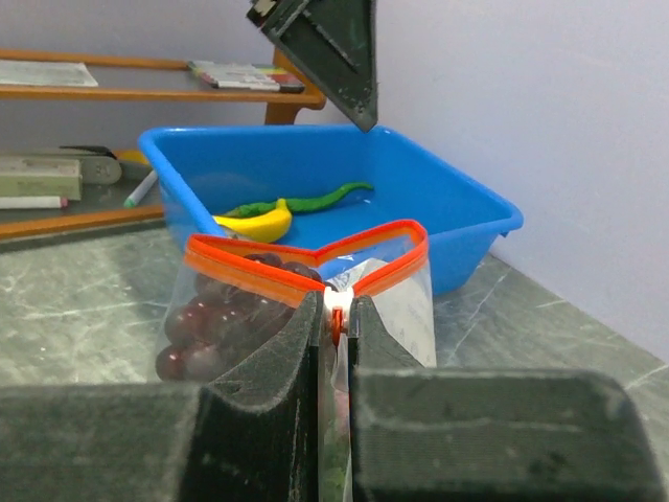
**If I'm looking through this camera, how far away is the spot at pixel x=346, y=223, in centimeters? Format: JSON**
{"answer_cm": 70}

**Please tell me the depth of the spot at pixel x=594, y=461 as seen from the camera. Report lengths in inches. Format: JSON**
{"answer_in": 1}

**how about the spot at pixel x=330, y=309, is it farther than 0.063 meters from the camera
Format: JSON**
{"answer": true}

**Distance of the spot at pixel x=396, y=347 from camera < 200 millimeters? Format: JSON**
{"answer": true}

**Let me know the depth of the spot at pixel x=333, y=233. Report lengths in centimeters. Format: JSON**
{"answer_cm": 67}

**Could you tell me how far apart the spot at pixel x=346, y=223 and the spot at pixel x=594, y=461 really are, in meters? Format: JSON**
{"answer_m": 0.67}

